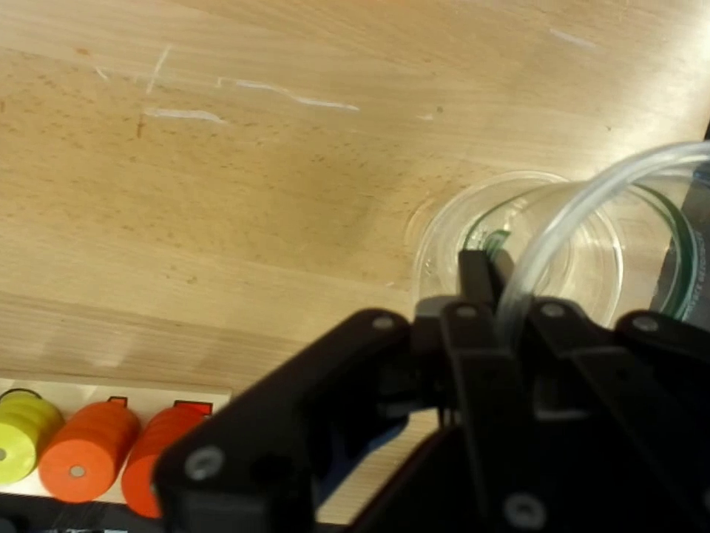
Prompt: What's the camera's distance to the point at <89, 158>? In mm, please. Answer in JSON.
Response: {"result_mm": 305}

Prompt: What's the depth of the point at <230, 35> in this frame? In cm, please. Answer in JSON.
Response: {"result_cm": 29.7}

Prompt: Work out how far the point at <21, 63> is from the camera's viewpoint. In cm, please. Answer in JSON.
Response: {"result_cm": 29.3}

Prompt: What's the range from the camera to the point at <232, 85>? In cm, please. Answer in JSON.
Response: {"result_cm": 30.3}

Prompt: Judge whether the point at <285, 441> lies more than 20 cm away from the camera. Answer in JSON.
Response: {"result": false}

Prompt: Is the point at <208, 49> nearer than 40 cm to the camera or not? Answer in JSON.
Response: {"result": true}

